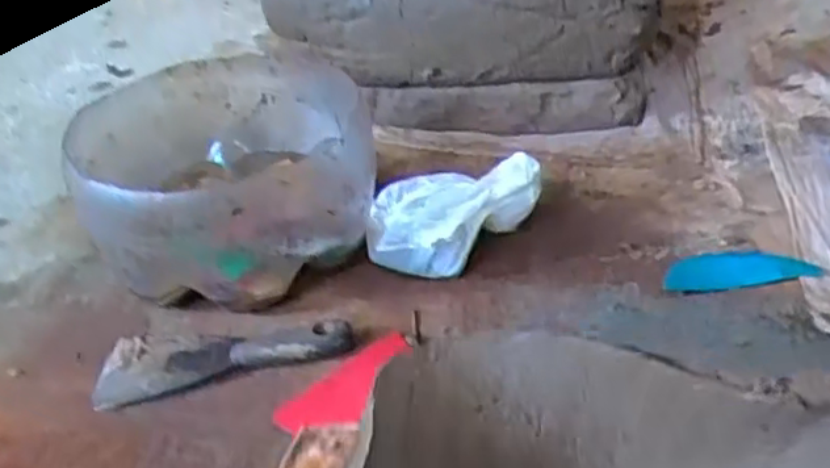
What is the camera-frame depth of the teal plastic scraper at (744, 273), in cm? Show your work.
Edge pixels: (662, 288), (824, 268)
Real size across the view: about 12.6 cm
Size in pixels = sqrt((824 - 662)^2 + (288 - 268)^2) = 163 px
Focal length: about 830 px
Distance = focal length * real size / size in pixels = 830 * 12.6 / 163 = 64.2 cm
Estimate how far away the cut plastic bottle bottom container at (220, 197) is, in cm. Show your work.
Edge pixels: (62, 170), (376, 170)
Real size across the view: about 26.6 cm
Size in pixels = 376 - 62 = 314 px
Distance = focal length * real size / size in pixels = 830 * 26.6 / 314 = 70.3 cm
